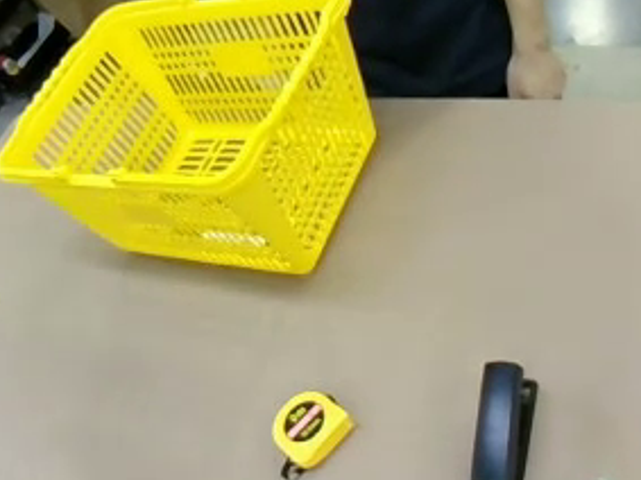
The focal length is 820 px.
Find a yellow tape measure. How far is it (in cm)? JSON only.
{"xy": [315, 429], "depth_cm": 67.7}
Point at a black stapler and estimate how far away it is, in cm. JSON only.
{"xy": [501, 444], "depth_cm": 57.3}
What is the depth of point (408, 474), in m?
0.64
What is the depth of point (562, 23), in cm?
224.2
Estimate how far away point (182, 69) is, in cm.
93.3
